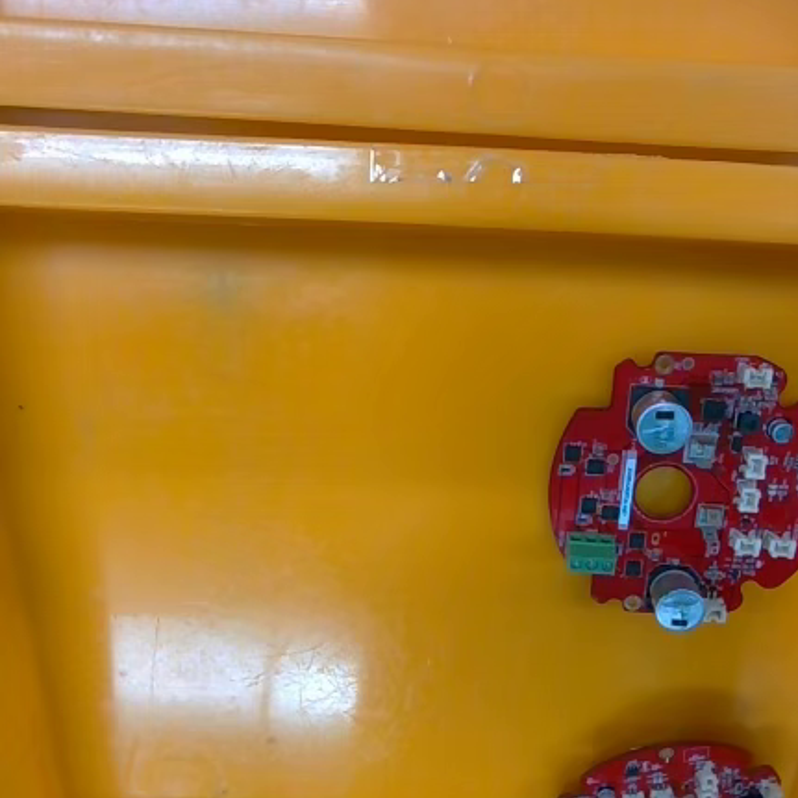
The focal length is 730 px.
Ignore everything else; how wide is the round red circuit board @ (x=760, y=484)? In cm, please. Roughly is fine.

Around 9cm across.

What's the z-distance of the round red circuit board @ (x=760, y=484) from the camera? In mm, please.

I'd estimate 232mm.

